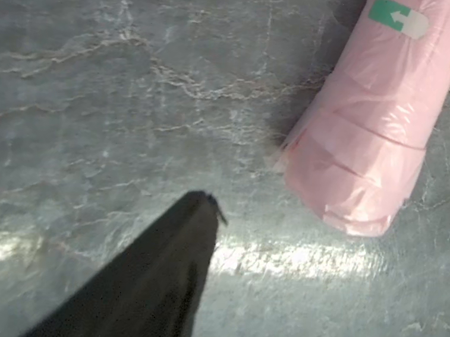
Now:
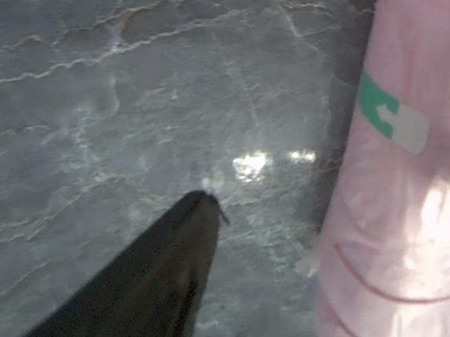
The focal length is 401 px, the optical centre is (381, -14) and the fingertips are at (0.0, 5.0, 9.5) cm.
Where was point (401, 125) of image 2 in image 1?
[409, 22]
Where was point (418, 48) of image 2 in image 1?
out of view
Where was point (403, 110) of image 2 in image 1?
[413, 13]
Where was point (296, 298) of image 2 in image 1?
[242, 204]
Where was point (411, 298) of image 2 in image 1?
[393, 139]
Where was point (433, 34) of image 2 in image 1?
out of view
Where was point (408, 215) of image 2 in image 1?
[405, 77]
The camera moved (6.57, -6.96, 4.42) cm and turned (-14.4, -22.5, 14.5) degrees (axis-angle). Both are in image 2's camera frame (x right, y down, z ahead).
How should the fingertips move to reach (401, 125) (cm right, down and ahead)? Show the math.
Match in image 1: (409, 22)
Lens distortion: small
With the camera's turn undone = (409, 22) rotated by (14.4, 22.5, -14.5) degrees = (577, -113)
Disparity in y = -113 - 125 = -238 px
Pixels from centre = -113 - (-14) = -99 px
Depth = (focal length * move down - pixels from centre * move ahead) / disparity = (401 * (-6.96) - (-99) * 4.42) / (-238) = (-2790.96 - (-437.58)) / (-238) = -2353.38 / (-238) = 9.9 cm
Right of the camera ~ 0.5 cm
Down from the camera ~ 3.2 cm
From the fingertips = (right, down, depth) - fingertips = (0.5, 3.2, 9.9) - (0.0, 5.0, 9.5) = (0.5, -1.8, 0.4) cm
Is that point where the fingertips would close? maybe
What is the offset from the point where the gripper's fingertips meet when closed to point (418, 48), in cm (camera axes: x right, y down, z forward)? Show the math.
Match in image 1: out of view, so can't triangulate
Estimated depth ~ 9.8 cm
Right of the camera = (x - centre x) * depth / focal length = (418 - 381) * 9.8 / 401 = 0.9 cm
Down from the camera = (y - centre y) * depth / focal length = (48 - (-14)) * 9.8 / 401 = 1.5 cm
From the fingertips = (right, down, depth) - fingertips = (0.9, 1.5, 9.8) - (0.0, 5.0, 9.5) = (0.9, -3.5, 0.3) cm
Is that point where the fingertips would close? no
